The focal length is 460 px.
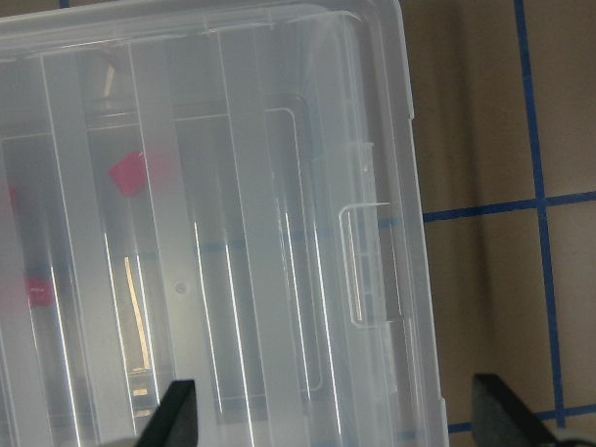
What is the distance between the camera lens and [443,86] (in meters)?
0.49

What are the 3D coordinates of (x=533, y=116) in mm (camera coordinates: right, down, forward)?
(255, -115, 491)

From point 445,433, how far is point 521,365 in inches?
9.07

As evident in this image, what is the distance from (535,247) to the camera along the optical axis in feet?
1.64

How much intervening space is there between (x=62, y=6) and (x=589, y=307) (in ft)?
2.16

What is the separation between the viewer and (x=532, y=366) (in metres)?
0.51

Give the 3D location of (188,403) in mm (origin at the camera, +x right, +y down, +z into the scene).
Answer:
(-33, 54, 136)

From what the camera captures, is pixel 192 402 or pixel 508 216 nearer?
pixel 192 402

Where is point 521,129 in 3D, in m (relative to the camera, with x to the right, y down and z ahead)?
(0.241, -0.102, 0.492)

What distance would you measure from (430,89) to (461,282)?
21.3 centimetres

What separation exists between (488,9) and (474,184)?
0.612ft

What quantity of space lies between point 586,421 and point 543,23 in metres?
0.44

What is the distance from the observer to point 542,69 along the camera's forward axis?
0.49 meters

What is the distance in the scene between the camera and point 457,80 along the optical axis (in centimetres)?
48.8

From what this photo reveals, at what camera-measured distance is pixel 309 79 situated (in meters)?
0.39

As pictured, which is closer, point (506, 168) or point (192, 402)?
point (192, 402)

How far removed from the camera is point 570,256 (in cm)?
50.1

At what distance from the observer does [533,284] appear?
19.78 inches

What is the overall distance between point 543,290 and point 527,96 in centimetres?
21.4

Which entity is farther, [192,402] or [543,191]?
[543,191]

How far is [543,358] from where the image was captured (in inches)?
19.99
